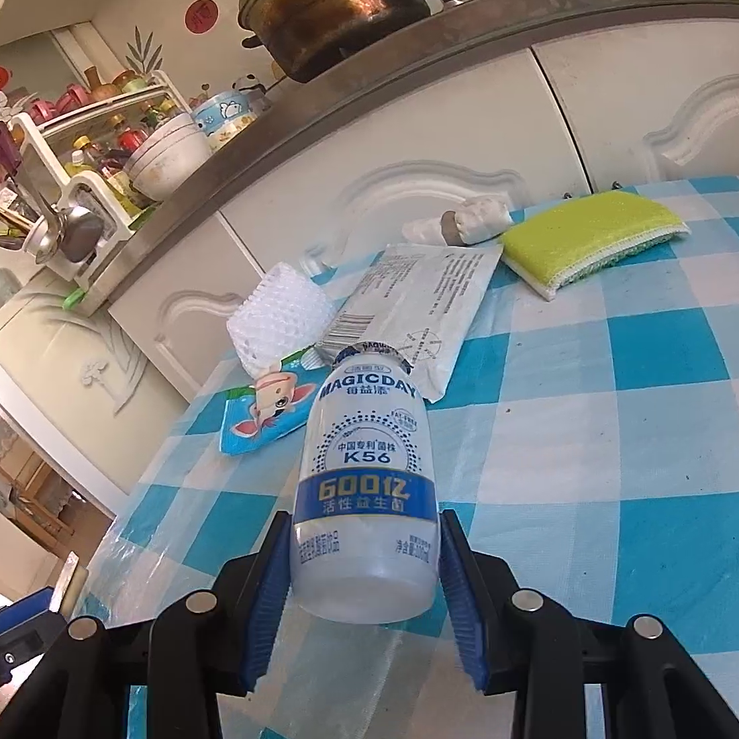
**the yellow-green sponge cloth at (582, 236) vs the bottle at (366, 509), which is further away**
The yellow-green sponge cloth.

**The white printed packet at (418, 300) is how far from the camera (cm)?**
24.8 cm.

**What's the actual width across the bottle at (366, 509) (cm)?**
3.7 cm.

